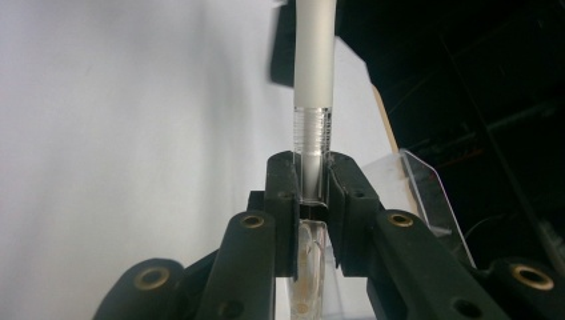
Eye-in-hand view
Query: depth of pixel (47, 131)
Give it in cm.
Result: 13.1 cm, roughly.
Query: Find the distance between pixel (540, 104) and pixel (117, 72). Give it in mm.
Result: I'd say 1882 mm.
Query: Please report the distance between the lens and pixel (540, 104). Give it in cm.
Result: The depth is 142.9 cm.
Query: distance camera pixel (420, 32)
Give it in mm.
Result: 1541 mm, roughly.
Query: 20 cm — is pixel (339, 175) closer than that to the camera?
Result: yes
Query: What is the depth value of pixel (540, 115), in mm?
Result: It's 1435 mm away.
